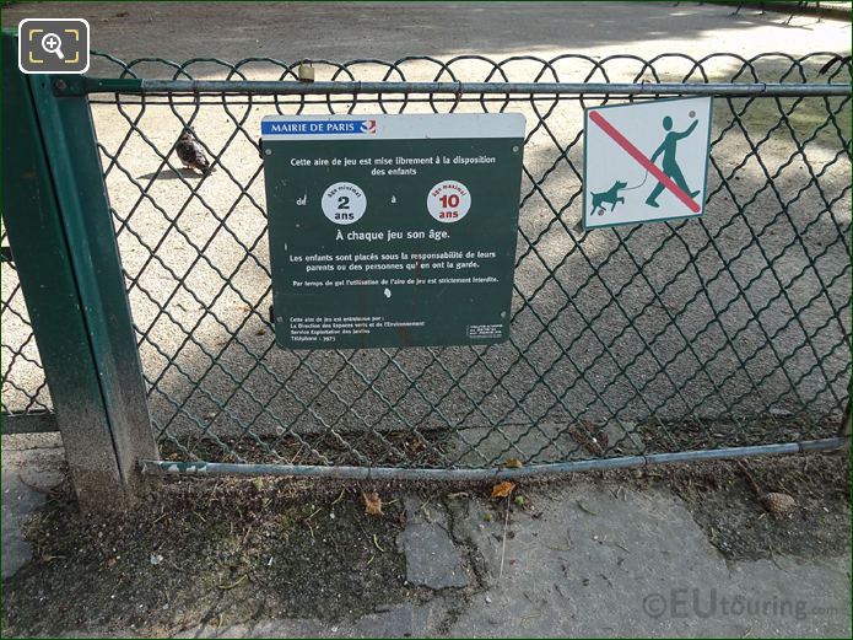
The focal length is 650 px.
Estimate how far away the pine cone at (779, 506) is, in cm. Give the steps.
Opposite edges: (763, 503), (796, 503)
Actual span: about 11.6 cm
Span in the image = 796 - 763 = 33 px
Distance from the camera = focal length * actual span / span in the image = 650 * 11.6 / 33 = 228.5 cm
